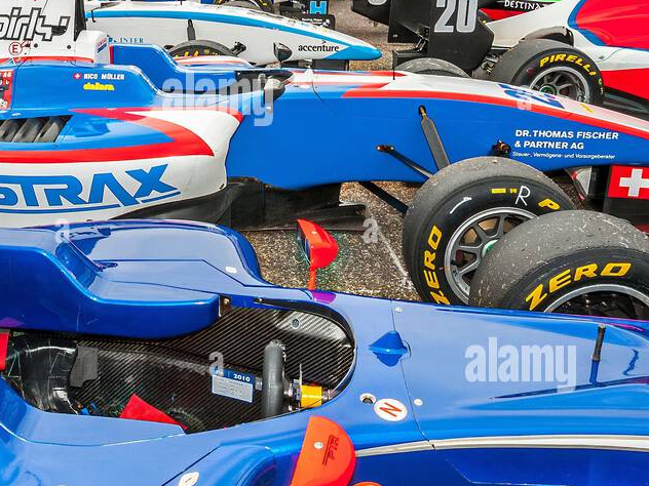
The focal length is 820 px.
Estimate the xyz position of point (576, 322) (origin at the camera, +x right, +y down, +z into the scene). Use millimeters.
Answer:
(765, 234, 2690)

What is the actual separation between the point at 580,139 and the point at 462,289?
1.39m

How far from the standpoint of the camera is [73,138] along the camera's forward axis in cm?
425

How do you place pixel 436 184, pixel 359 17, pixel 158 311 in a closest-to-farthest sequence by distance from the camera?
pixel 158 311, pixel 436 184, pixel 359 17

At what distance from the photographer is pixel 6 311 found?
110 inches

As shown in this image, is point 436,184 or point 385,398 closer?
point 385,398

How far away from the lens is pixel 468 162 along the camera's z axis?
379cm

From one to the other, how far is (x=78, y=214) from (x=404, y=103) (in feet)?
6.36

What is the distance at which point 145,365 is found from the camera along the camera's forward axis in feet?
9.40

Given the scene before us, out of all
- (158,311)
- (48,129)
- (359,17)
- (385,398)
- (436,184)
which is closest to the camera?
(385,398)

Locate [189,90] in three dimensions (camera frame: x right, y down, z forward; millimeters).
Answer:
(-855, -967, 5081)

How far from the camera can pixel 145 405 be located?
106 inches

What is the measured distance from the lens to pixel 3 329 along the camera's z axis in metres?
2.86

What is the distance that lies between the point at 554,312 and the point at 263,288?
1008 mm

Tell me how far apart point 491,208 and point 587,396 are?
1411 millimetres

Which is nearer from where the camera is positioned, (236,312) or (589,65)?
(236,312)

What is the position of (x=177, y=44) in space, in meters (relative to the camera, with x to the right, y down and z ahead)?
(-1.37, -1.85, 7.40)

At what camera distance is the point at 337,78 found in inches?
195

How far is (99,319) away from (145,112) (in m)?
2.00

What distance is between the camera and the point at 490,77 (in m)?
6.64

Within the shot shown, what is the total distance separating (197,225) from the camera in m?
3.33

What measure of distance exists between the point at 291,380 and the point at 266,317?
32 cm

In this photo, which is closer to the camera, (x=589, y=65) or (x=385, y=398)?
(x=385, y=398)
